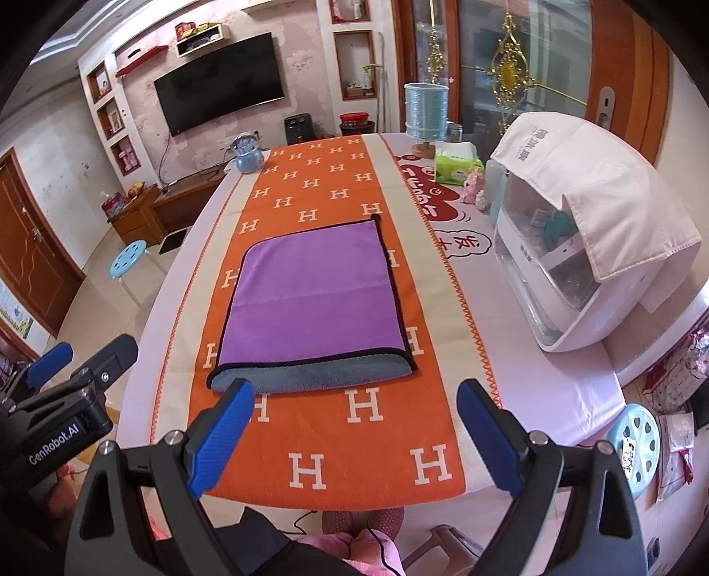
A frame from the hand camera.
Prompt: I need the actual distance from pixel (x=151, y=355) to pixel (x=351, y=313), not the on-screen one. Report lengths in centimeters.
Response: Roughly 39.0 cm.

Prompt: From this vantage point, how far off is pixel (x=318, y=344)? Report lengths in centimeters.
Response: I'd say 38.8 cm.

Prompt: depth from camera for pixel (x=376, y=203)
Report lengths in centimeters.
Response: Roughly 61.0 cm.

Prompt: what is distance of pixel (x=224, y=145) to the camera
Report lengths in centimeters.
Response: It's about 192.9 cm away.

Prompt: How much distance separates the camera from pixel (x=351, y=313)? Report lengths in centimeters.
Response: That's 41.4 cm.

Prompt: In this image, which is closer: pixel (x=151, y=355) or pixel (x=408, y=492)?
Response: I'd say pixel (x=408, y=492).

